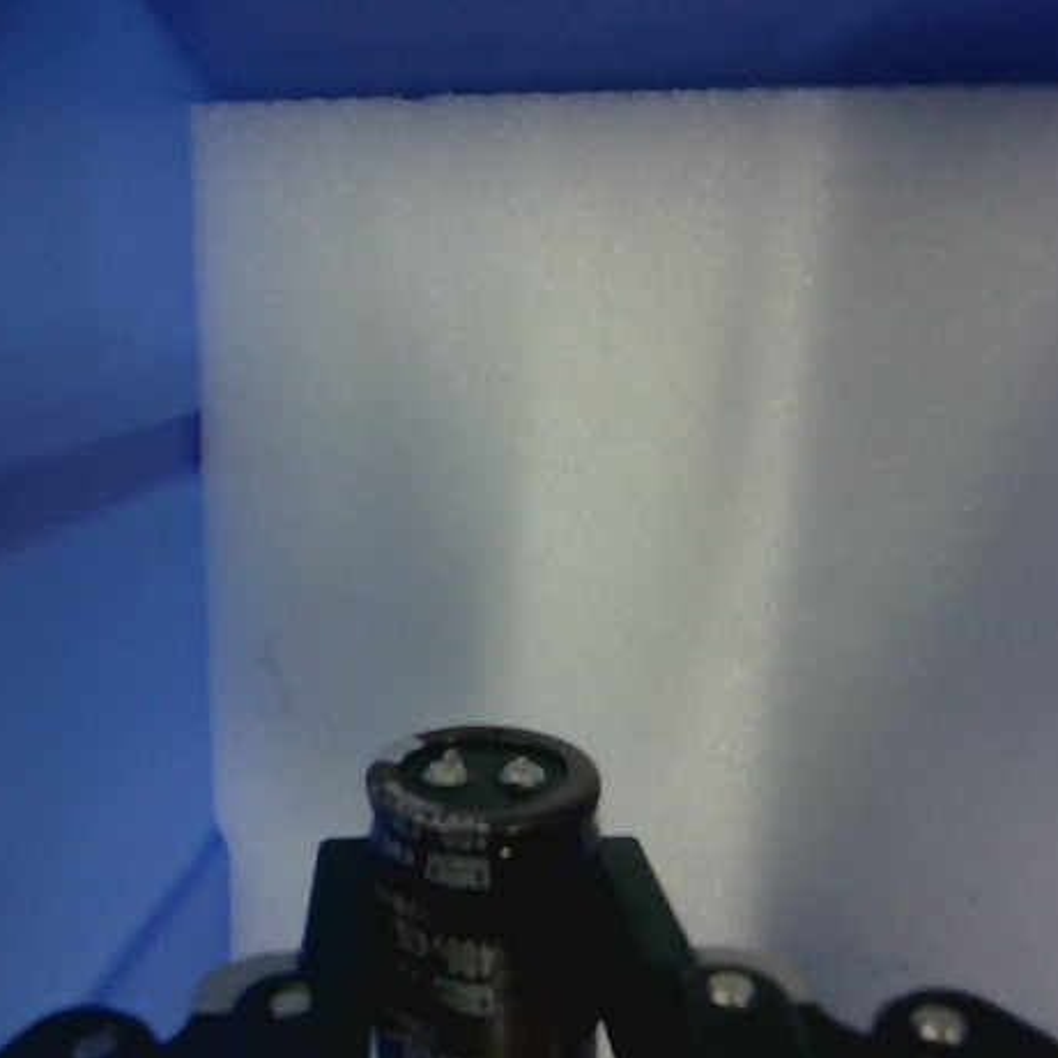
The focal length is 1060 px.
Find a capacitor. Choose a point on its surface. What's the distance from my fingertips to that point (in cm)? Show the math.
Where the fingertips would meet: at (479, 903), depth ≈ 16.0 cm
Capacitor: at (481, 808), depth ≈ 13.8 cm
Ahead = object depth - fingertip depth = 13.8 - 16.0 = -2.2 cm
Right of the fingertips ≈ -0.1 cm
Down from the fingertips ≈ -2.1 cm
Distance = √(ahead² + right² + down²) = √((-2.2)² + (-0.1)² + (-2.1)²) = 3.0 cm
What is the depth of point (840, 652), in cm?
18.5
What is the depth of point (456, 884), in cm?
13.5
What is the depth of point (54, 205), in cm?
14.6
